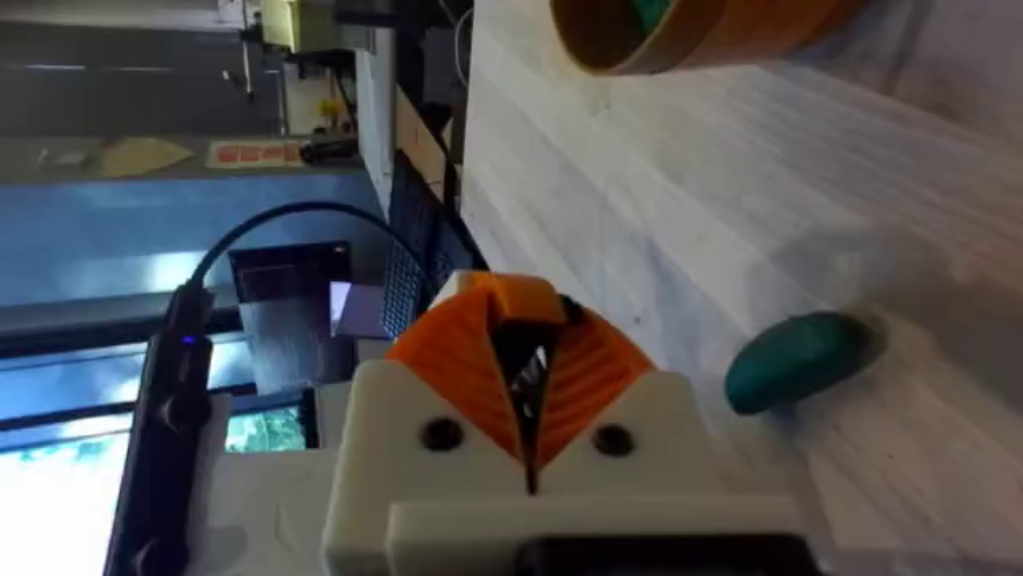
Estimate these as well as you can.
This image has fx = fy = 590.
- In this image, is the dark green vegetable narrower than 20 mm? True or false?
- false
- How far back from the lens is the dark green vegetable? Roughly is fine.
- approx. 250 mm
